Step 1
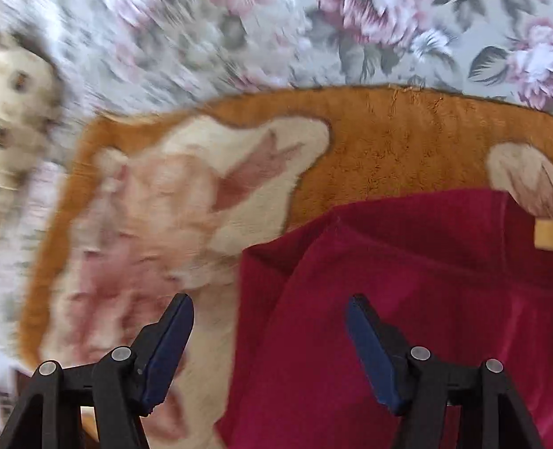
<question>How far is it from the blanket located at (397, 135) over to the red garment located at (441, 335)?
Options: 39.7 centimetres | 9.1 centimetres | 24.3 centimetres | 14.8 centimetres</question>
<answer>14.8 centimetres</answer>
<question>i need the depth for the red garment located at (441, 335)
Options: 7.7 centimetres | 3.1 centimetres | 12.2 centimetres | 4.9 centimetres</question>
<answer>12.2 centimetres</answer>
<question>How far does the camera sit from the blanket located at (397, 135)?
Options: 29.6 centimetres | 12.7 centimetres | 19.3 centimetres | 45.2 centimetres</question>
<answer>19.3 centimetres</answer>
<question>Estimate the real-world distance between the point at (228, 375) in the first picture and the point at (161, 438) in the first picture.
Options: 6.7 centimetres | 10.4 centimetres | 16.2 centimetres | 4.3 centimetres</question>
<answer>10.4 centimetres</answer>
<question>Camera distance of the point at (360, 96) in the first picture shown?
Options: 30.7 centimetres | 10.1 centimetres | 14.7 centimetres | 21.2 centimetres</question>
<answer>21.2 centimetres</answer>
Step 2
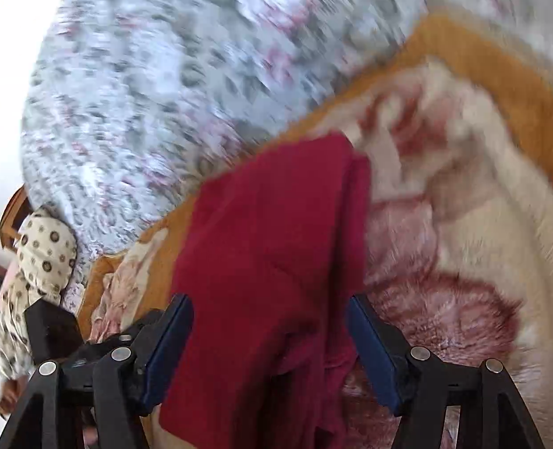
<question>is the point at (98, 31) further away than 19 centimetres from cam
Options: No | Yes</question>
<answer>Yes</answer>
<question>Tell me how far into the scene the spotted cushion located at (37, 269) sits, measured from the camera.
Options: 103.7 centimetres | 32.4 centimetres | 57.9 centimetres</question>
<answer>57.9 centimetres</answer>
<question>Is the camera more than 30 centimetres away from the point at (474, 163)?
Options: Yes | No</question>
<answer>No</answer>
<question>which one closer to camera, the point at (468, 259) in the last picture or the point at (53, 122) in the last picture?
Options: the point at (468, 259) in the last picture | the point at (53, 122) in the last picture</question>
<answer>the point at (468, 259) in the last picture</answer>
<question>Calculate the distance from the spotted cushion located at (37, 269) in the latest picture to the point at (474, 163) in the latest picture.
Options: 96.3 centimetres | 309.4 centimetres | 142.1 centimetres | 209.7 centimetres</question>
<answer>96.3 centimetres</answer>
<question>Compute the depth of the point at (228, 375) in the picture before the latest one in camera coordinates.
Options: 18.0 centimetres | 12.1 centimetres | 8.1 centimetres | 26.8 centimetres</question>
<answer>18.0 centimetres</answer>
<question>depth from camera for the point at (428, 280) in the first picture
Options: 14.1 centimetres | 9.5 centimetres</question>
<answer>14.1 centimetres</answer>
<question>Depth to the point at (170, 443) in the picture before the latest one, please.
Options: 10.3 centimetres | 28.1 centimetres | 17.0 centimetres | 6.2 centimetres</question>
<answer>17.0 centimetres</answer>
